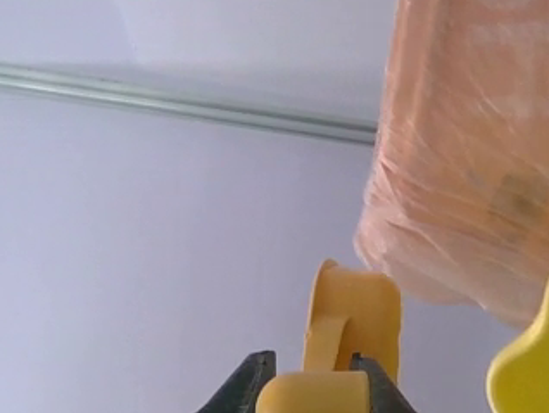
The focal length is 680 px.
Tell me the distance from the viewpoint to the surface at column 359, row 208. 39.5 inches.
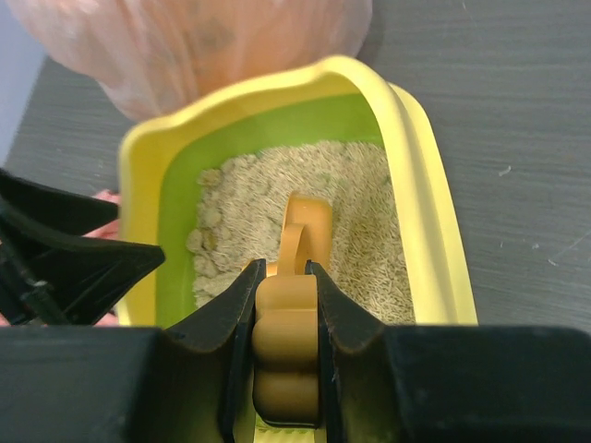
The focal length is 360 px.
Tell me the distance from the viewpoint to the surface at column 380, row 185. 14.3 inches.
